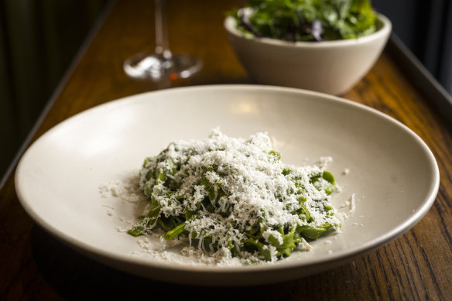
Query: Could you check which is nearer to the camera, the wine glass base or the bowl rim near x=313, y=45?
Result: bowl rim
Query: Could you check which is nearer to the camera, the white ceramic bowl near x=309, y=59 or the green pasta?
Result: green pasta
Query: Looking at this picture, how long is the wine glass base (m)? Leave out the unit.
Result: 0.080
